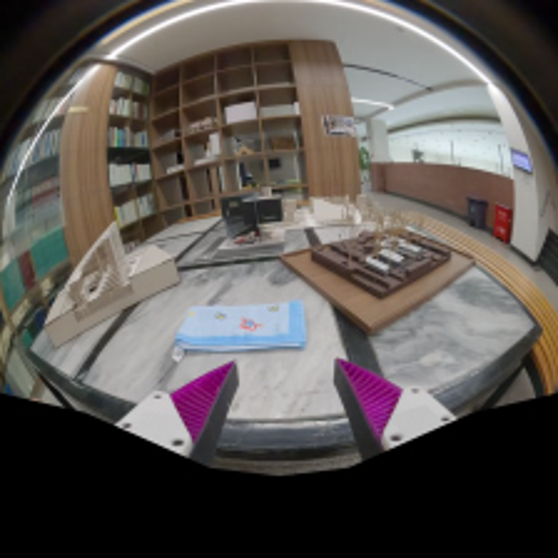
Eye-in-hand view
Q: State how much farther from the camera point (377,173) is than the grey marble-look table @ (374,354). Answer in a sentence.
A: The offset in depth of point (377,173) relative to the grey marble-look table @ (374,354) is 537.4 cm.
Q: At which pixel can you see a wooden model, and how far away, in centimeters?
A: (95,280), 51.5 cm
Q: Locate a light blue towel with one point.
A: (245,325)
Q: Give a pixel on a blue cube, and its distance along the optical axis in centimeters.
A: I can't see the blue cube here.
